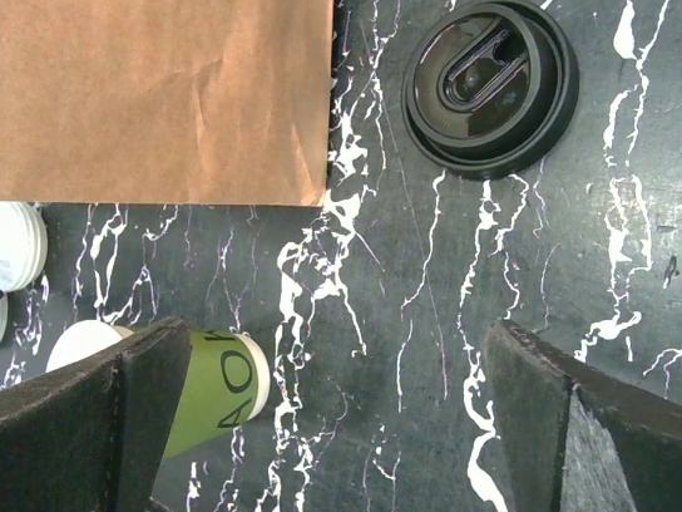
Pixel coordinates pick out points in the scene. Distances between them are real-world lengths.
Euclidean distance the point at (390,490) to the point at (142,432) ... 226 millimeters
the point at (142,432) observed depth ... 119 millimeters
depth of the point at (283,464) ... 355 millimeters
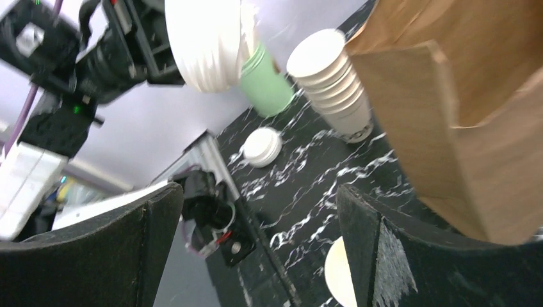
Euclidean distance the point at (78,46) to the point at (246,280) ... 422 millimeters
the point at (246,280) observed depth ... 490 millimeters
depth of the point at (78,46) ... 289 millimeters
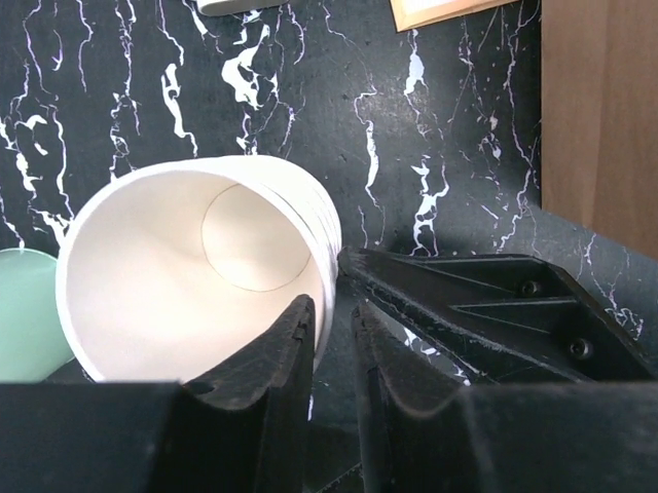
Euclidean distance the point at (576,299) to the point at (512,373) ... 45 millimeters
the point at (576,299) observed depth ... 149 millimeters
depth of the point at (397,82) ... 322 millimeters
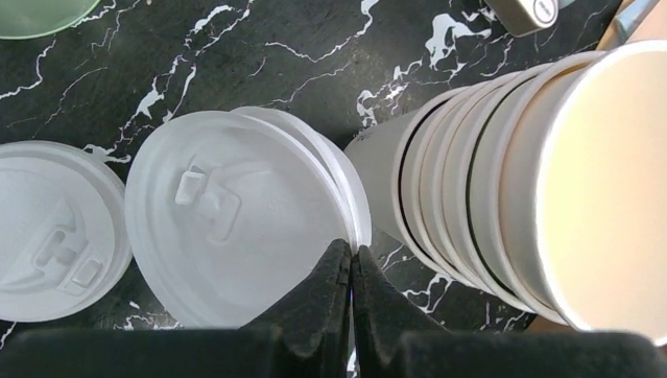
Euclidean distance the point at (125,109) to the point at (334,293) ... 206 millimeters
the point at (228,193) observed depth ... 157 millimeters
depth of the point at (125,109) ... 255 millimeters
